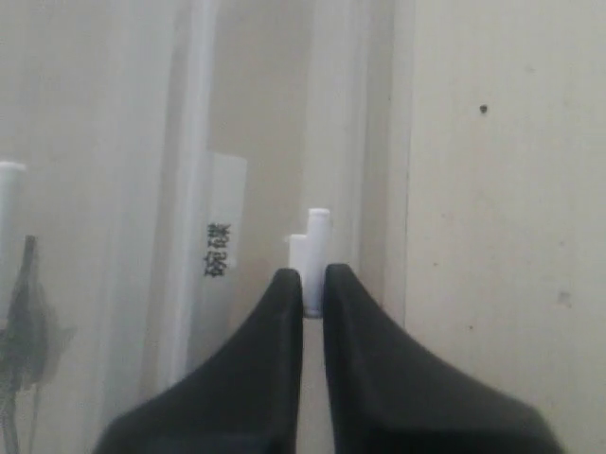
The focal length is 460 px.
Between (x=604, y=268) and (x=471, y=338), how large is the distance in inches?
1.48

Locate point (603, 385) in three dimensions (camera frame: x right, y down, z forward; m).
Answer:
(0.066, 0.039, 0.102)

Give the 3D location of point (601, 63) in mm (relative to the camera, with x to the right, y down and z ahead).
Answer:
(71, -34, 111)

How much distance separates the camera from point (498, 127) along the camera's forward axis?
0.129m

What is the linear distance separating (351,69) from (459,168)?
0.067 meters

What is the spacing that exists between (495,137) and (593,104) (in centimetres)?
2.4

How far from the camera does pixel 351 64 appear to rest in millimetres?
182

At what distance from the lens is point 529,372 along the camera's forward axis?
0.114 meters

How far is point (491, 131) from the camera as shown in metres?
0.131

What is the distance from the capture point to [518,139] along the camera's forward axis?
0.408 ft

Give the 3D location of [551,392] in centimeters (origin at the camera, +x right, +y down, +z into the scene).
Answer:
(5.8, 4.3, 10.9)

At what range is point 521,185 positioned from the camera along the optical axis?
12.2 cm

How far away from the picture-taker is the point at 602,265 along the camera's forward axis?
0.106m

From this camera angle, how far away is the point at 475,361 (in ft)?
0.410

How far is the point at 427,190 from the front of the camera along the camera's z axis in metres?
0.145
